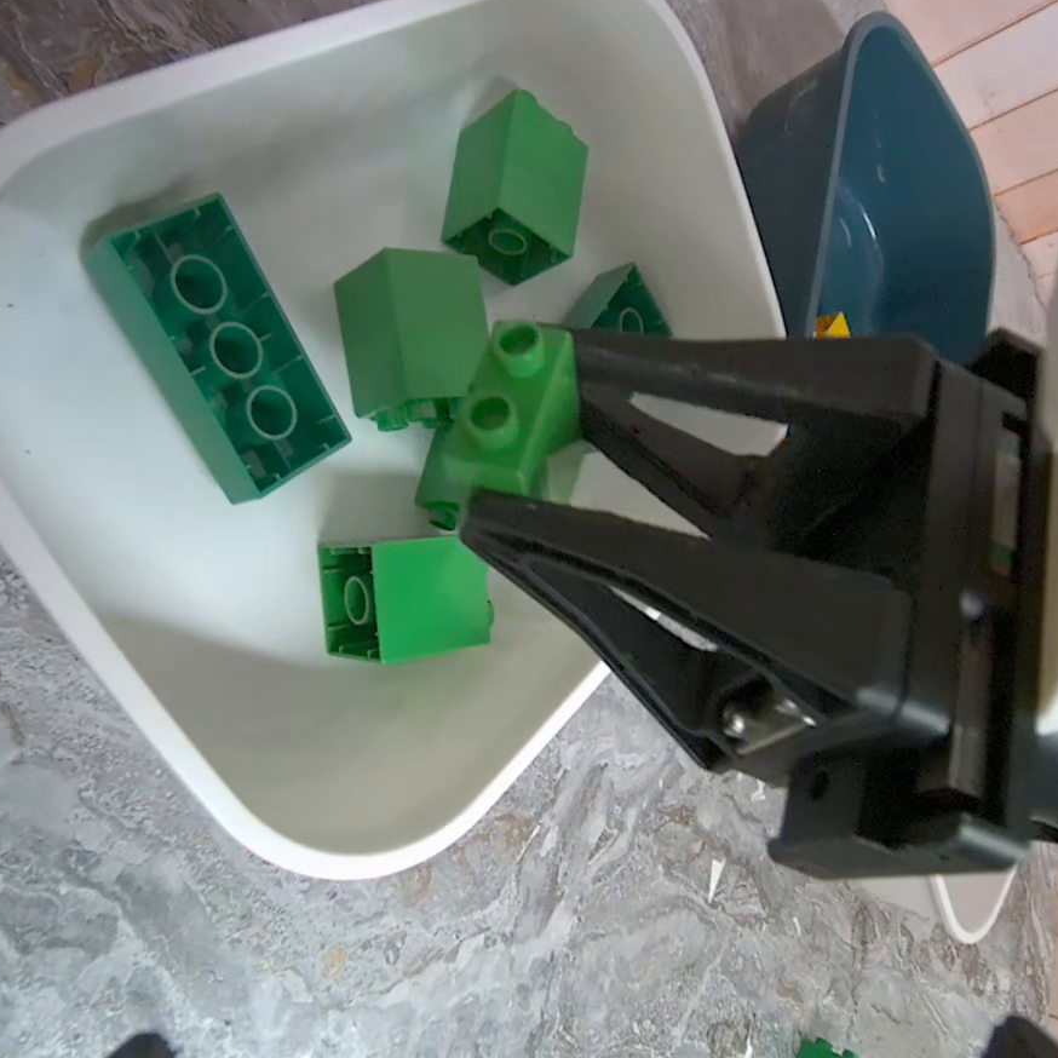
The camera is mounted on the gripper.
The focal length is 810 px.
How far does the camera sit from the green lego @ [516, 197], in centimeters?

25.2 cm.

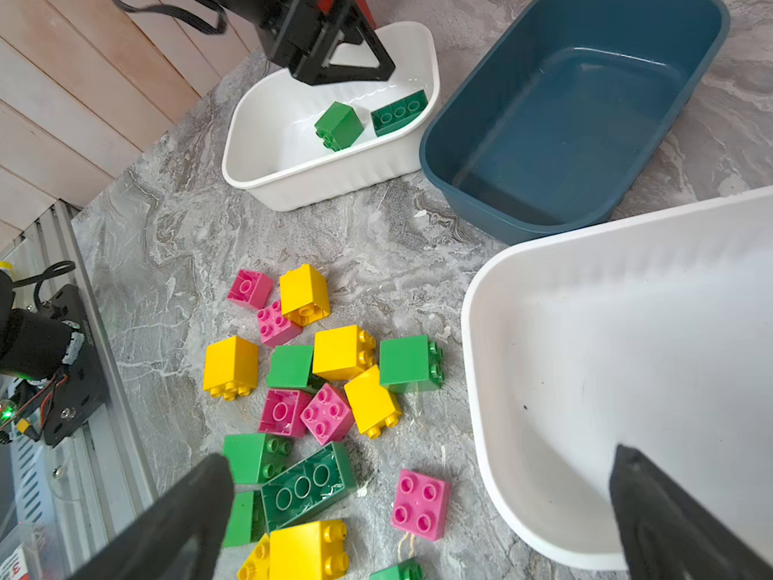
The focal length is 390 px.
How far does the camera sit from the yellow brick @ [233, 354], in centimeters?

33.9 cm.

